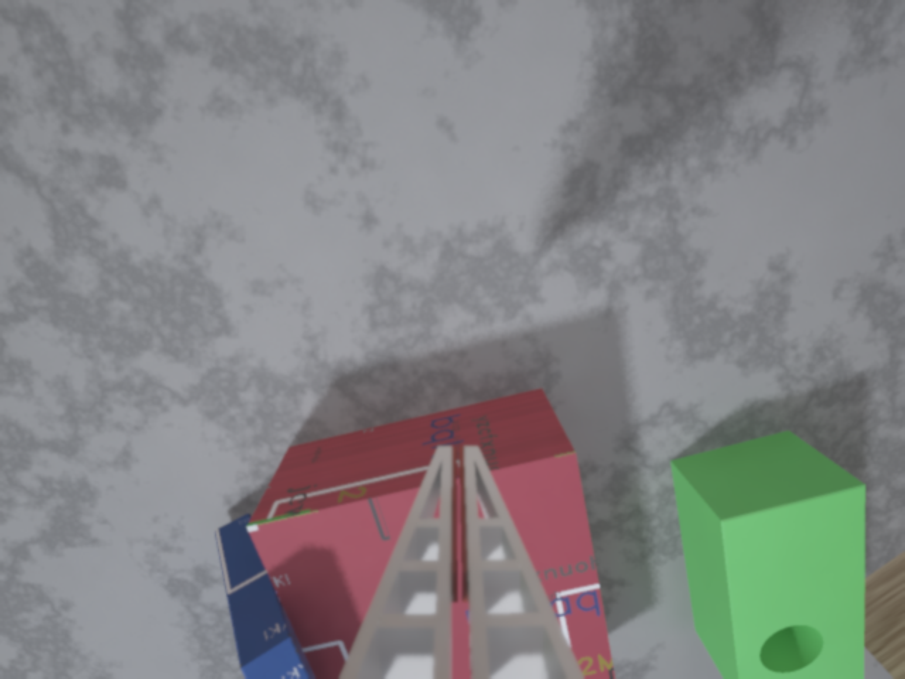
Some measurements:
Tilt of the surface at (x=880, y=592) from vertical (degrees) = 0
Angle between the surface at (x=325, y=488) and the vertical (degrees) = 0
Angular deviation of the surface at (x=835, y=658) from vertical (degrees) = 90
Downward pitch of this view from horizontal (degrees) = 71
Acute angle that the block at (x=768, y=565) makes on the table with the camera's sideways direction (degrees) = 75
